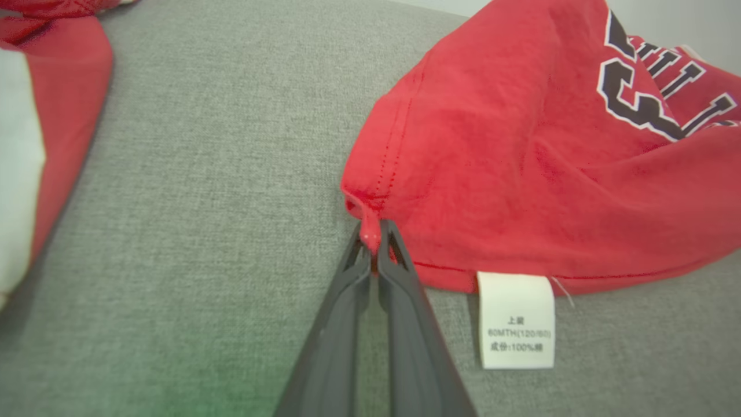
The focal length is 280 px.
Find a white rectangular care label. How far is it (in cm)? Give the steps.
Position in the image: (518, 304)
Edge pixels: (515, 274), (517, 368)
Size in pixels = √((517 − 515)² + (368 − 274)²) = 94 px
True size ≈ 2.9 cm
Distance from the camera = focal length × true size ÷ size in pixels = 280 × 2.9 ÷ 94 = 8.6 cm
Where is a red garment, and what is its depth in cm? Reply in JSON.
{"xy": [541, 169], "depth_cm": 12.8}
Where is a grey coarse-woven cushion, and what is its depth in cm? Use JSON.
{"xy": [158, 314], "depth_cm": 7.8}
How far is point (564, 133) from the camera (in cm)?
15.2
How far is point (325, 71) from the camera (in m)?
0.15
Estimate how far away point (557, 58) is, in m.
0.15
